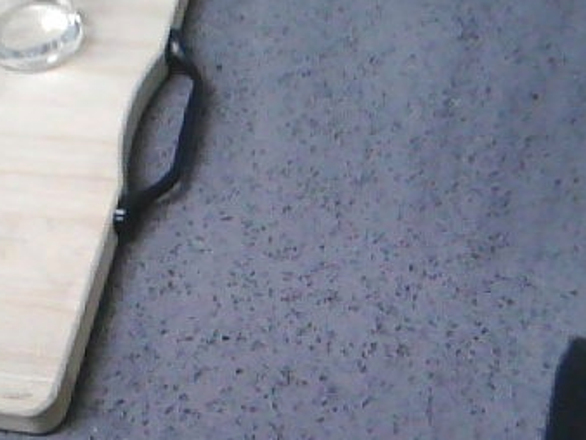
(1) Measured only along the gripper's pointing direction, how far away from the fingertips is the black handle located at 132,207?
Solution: ~21.8cm.
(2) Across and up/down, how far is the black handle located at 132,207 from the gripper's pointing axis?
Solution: Left: 5.5cm; down: 6.2cm.
